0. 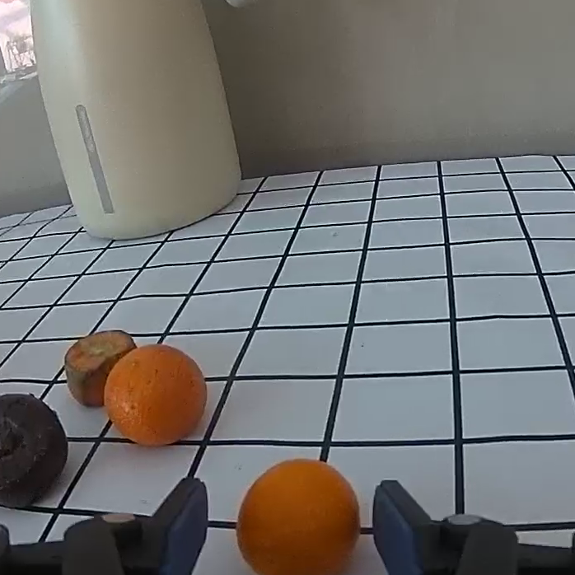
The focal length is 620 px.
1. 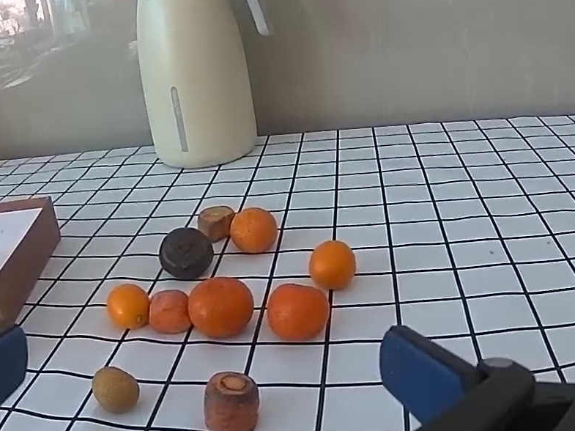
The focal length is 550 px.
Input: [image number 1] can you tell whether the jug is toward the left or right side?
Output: Left
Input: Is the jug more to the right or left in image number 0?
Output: Left
